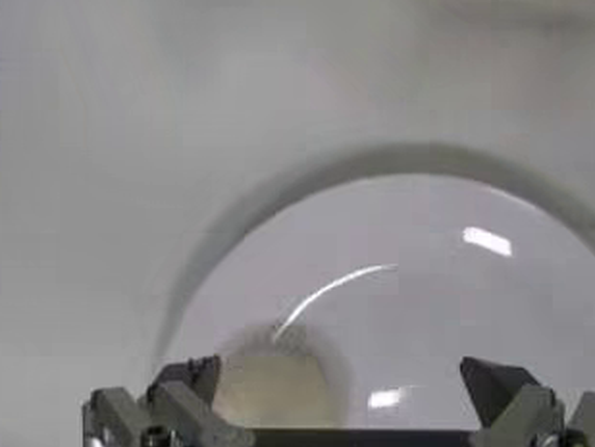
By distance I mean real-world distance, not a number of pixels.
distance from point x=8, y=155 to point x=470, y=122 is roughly 29.8 centimeters
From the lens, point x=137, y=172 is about 40.5 centimeters away.
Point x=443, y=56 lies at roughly 41.3 centimeters from the camera.
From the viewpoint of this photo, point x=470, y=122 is 41.1 centimeters away.
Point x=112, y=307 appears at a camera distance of 40.0 centimeters.
